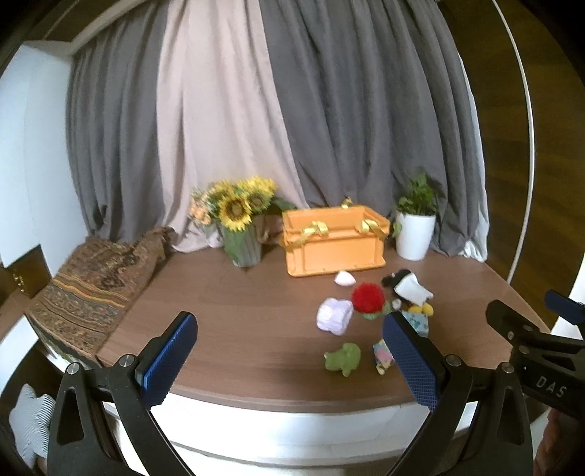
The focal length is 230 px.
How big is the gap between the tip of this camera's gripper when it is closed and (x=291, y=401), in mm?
257

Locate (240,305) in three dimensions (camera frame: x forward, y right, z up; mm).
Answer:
(528, -120, -137)

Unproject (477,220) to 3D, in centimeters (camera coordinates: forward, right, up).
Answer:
(56.8, 64.3, 9.6)

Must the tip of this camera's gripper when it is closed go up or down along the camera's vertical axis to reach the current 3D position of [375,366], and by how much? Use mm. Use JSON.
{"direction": "down", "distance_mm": 169}

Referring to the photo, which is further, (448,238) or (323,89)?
(448,238)

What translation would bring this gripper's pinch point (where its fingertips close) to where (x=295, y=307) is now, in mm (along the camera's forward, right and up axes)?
(377, 12, -100)

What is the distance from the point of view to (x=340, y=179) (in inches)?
28.69

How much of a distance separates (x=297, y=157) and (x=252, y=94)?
27.6 centimetres

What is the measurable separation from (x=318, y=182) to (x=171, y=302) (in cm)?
59.7

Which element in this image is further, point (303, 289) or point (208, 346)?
point (303, 289)

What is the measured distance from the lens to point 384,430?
321mm

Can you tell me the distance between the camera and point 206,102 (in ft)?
1.96

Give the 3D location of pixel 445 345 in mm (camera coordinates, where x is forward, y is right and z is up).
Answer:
(338, 309, -190)

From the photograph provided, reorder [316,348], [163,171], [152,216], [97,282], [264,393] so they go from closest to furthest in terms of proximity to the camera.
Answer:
[264,393] → [316,348] → [97,282] → [163,171] → [152,216]

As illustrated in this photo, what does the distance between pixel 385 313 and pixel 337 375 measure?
0.631ft

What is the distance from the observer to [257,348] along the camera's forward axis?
0.40 meters

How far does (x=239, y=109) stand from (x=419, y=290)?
2.427 feet

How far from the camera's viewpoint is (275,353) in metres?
0.39

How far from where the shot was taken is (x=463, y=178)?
523 millimetres

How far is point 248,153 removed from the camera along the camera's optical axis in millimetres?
702

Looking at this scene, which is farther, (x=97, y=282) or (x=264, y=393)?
(x=97, y=282)

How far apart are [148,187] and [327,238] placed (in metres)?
0.73

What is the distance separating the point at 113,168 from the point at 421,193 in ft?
3.69

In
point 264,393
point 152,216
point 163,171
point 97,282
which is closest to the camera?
point 264,393

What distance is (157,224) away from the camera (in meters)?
0.84

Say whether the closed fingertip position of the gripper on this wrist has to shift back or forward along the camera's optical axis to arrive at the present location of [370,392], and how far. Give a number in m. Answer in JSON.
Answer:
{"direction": "forward", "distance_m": 0.156}

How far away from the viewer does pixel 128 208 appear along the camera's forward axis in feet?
2.40
